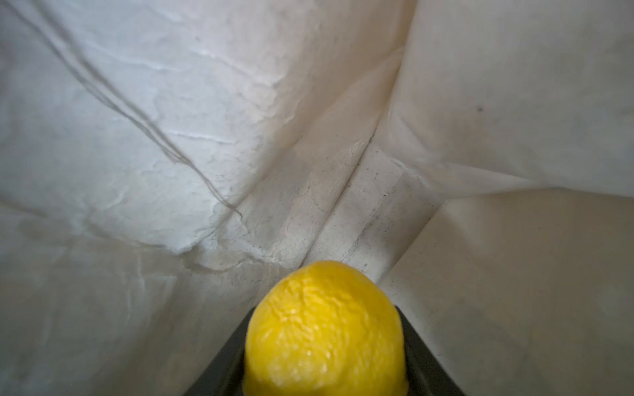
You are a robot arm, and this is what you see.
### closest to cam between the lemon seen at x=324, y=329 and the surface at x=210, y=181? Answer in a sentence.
Of the two, the lemon seen at x=324, y=329 and the surface at x=210, y=181, the one nearest the camera is the lemon seen at x=324, y=329.

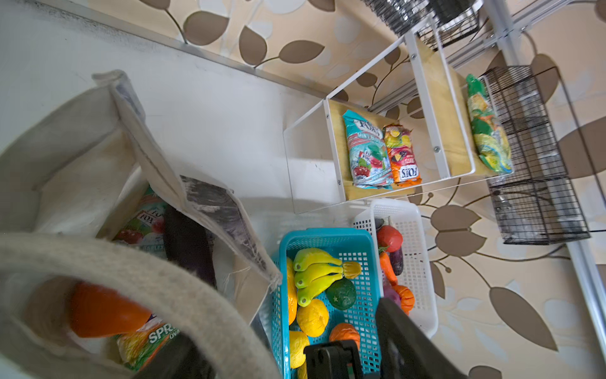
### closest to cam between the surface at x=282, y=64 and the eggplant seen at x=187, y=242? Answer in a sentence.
Of the two, the surface at x=282, y=64 and the eggplant seen at x=187, y=242, the one nearest the camera is the eggplant seen at x=187, y=242.

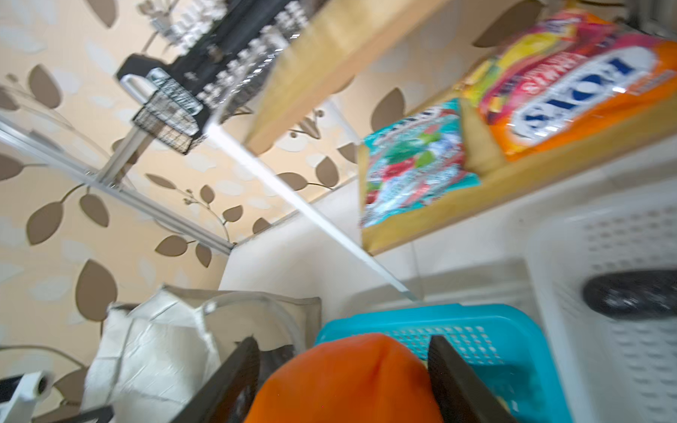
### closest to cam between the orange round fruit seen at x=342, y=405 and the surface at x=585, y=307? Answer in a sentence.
Of the two, the orange round fruit seen at x=342, y=405 and the surface at x=585, y=307, the one nearest the camera is the orange round fruit seen at x=342, y=405.

